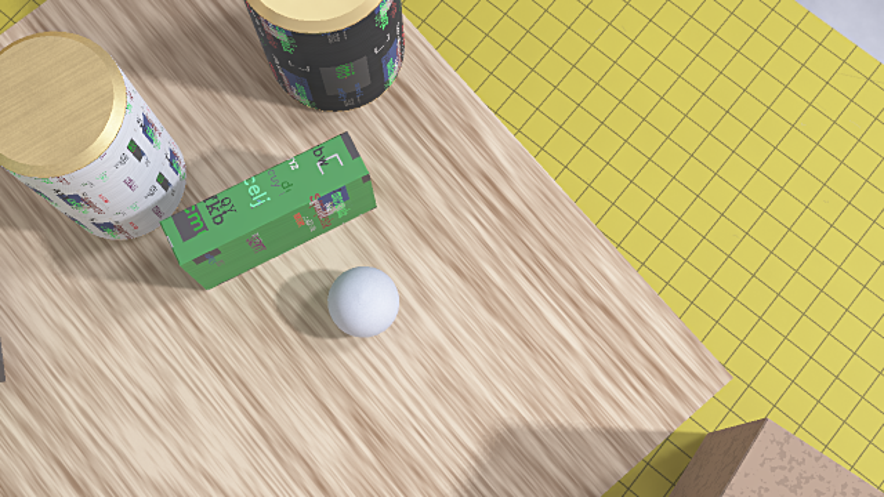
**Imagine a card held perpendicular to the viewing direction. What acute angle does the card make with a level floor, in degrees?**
~13 deg

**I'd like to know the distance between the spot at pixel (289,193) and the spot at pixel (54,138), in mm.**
~108 millimetres

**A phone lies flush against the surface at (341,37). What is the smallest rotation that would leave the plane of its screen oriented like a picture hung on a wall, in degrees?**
~0 deg

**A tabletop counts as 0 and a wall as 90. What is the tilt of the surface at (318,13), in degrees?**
~1 deg

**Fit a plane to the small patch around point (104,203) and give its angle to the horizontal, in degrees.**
~90 deg

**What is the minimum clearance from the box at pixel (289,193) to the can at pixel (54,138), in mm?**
~19 millimetres

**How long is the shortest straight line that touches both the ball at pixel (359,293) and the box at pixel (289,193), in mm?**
~28 millimetres

